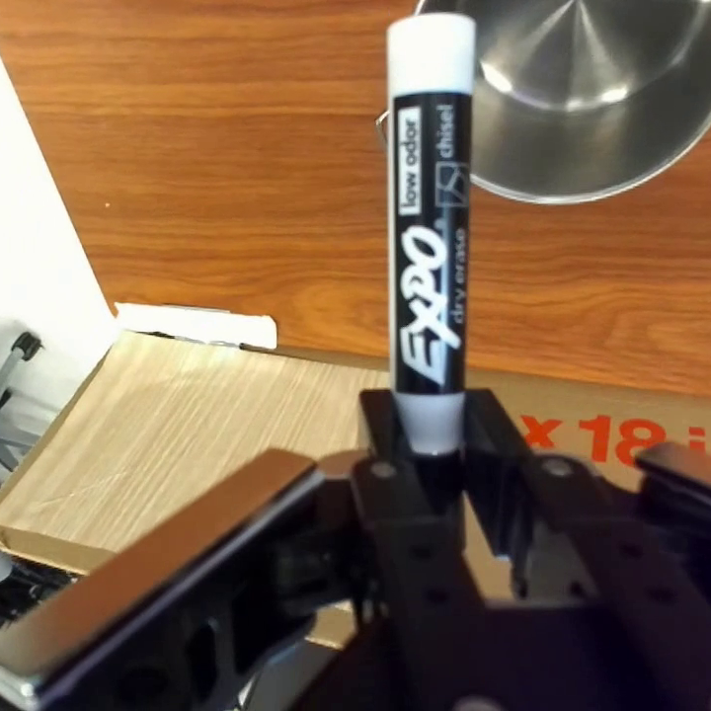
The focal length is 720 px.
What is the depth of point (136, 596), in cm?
9.4
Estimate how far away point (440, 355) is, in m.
0.155
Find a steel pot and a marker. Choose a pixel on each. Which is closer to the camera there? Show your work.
Steel pot: pixel (607, 72), depth ≈ 27.8 cm
Marker: pixel (427, 38), depth ≈ 14.2 cm
Compare the depths: 14.2 < 27.8
Closer to the camera: marker
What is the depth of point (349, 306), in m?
0.410
